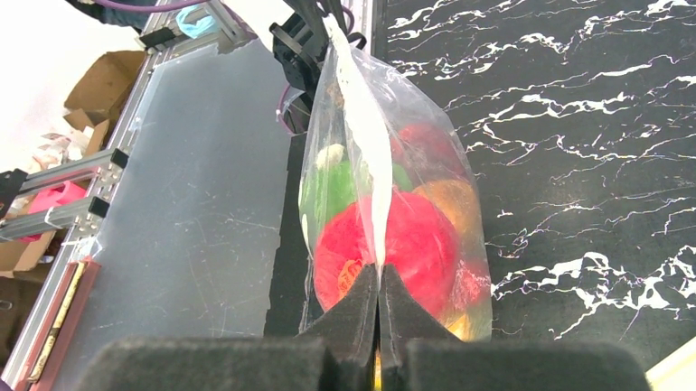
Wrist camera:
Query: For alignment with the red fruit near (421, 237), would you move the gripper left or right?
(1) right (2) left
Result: 1
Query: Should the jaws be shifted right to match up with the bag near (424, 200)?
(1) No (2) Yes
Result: 2
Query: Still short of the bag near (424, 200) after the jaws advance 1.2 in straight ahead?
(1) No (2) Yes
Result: 2
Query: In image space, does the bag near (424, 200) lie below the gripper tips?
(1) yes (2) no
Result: 2
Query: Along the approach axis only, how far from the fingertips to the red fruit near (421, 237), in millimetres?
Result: 21 mm
